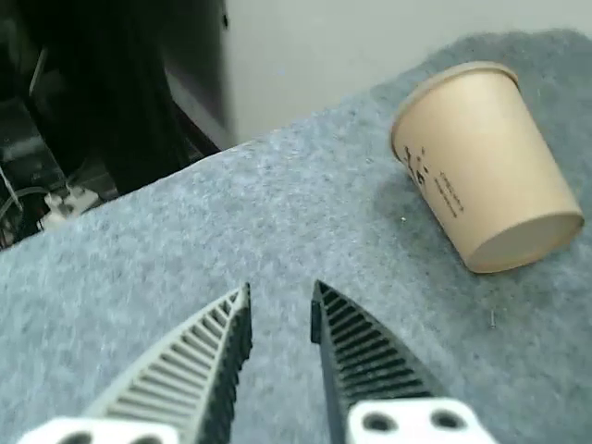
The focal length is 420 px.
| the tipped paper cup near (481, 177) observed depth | 6.8 inches. |
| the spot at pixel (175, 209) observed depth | 9.5 inches. |
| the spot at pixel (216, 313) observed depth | 4.3 inches. |
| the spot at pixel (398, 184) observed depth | 9.4 inches. |
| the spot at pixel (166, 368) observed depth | 3.5 inches. |
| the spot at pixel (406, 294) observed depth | 7.7 inches. |
